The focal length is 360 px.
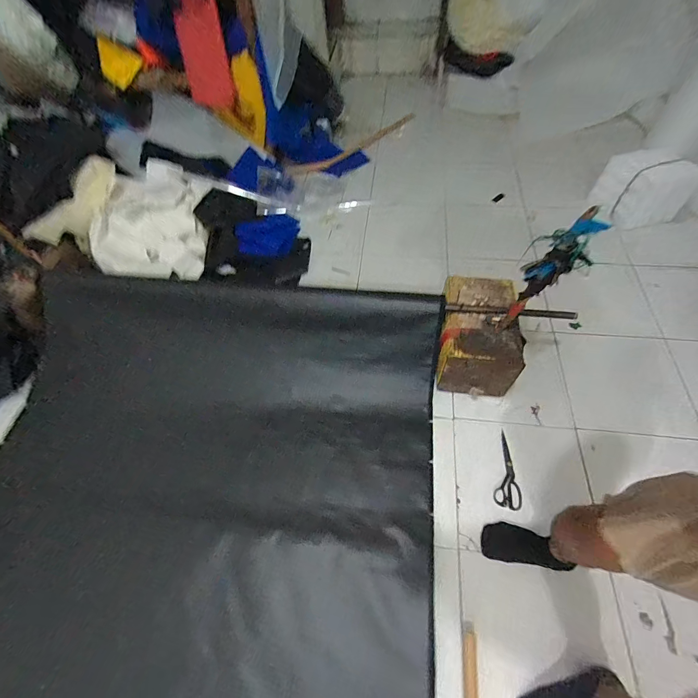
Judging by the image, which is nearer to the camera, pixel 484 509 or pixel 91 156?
pixel 484 509

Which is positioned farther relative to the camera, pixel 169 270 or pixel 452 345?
pixel 169 270

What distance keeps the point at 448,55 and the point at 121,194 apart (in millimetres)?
2127

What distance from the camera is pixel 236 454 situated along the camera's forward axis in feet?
3.74

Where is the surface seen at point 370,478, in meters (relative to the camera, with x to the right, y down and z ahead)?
(0.068, 0.408, 1.116)

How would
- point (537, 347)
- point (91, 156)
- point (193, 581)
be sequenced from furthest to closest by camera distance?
point (91, 156), point (537, 347), point (193, 581)

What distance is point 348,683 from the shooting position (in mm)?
892

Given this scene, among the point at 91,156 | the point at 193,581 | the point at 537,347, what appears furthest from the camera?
the point at 91,156

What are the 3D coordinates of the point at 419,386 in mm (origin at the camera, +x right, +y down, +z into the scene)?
(244, 130, 1238)

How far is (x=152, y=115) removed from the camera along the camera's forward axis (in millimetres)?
1786

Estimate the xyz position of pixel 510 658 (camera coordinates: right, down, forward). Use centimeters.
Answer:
(39.9, 76.2, 87.6)

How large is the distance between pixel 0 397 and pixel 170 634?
108.7 centimetres

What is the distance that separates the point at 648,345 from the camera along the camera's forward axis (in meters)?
1.38

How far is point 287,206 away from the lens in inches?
73.24

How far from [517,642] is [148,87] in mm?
2539

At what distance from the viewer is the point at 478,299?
1.22 m

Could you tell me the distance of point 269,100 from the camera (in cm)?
167.0

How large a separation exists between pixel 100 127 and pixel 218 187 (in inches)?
21.24

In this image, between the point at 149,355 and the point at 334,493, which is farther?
the point at 149,355

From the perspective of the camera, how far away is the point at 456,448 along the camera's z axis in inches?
46.36

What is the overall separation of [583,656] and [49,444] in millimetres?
1826

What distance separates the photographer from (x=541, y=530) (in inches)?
39.63

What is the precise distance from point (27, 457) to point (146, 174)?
4.347 ft
